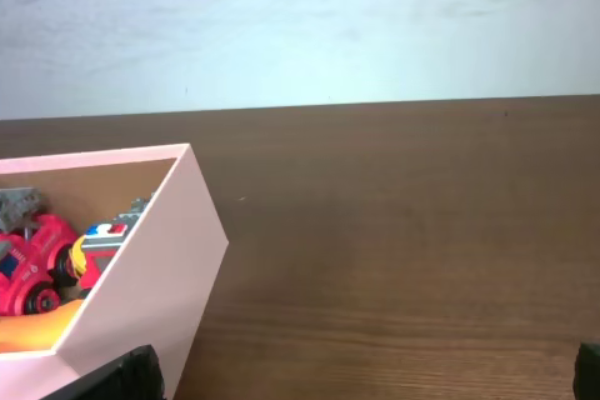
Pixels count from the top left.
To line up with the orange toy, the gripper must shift left.
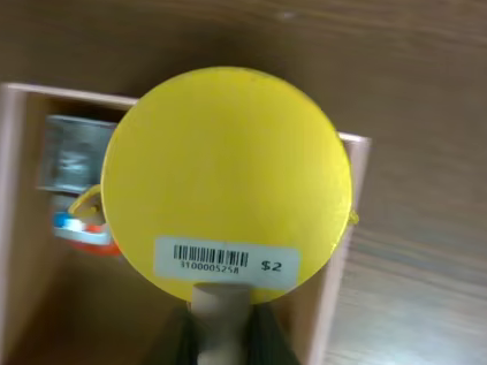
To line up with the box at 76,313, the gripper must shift left.
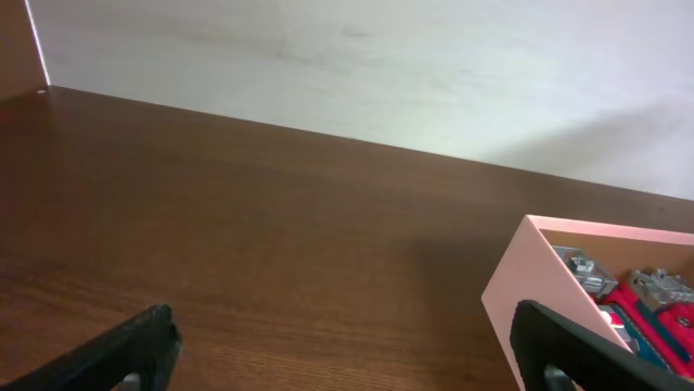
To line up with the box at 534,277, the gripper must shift right.
